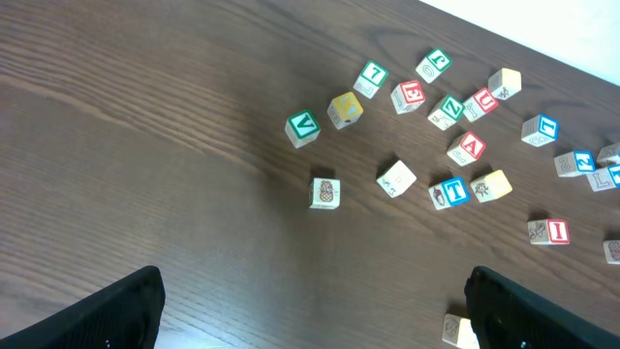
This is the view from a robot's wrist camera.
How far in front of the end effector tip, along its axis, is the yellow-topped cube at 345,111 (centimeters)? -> 30.7 cm
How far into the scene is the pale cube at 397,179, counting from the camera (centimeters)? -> 37.1 cm
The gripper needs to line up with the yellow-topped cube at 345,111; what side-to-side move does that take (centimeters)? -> 4.0 cm to the right
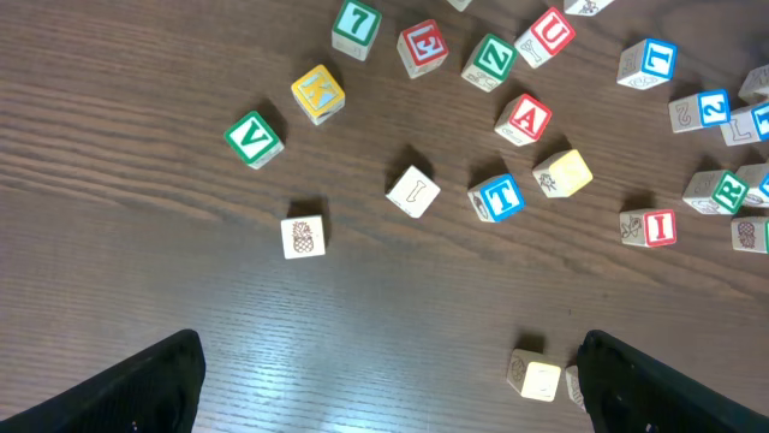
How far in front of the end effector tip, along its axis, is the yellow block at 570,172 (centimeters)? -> 23.5 cm
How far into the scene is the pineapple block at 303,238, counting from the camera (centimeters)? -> 29.4 cm
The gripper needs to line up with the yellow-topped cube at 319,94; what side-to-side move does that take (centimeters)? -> 5.1 cm to the left
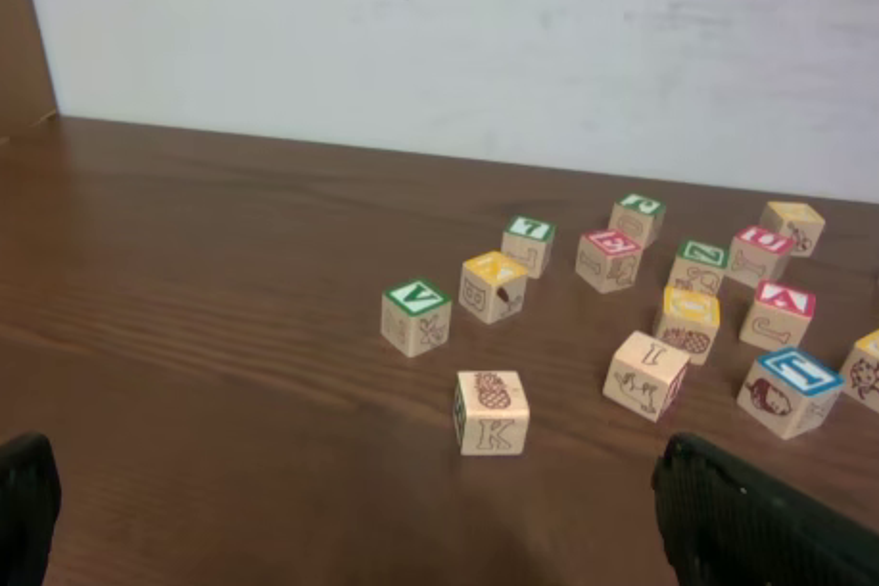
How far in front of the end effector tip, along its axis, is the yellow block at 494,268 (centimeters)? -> 27.8 cm
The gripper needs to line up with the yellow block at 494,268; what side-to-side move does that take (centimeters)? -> 8.9 cm to the right
